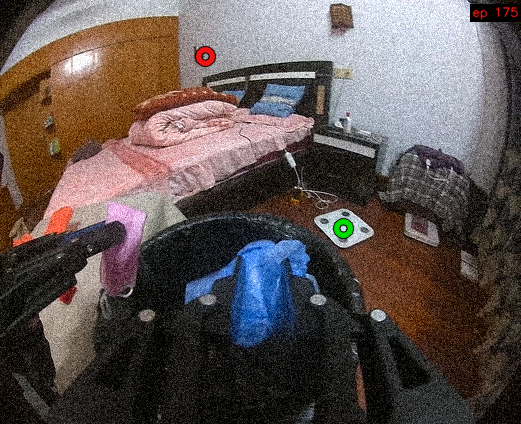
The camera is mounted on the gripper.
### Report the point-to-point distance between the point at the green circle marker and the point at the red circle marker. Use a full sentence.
The point at the red circle marker lies at a distance from the point at the green circle marker of about 2.816 m.

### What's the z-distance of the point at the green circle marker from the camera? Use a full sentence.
From the viewpoint of this photo, the point at the green circle marker is 1.082 m away.

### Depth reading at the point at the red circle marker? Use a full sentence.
The point at the red circle marker is at a depth of 2.095 m.

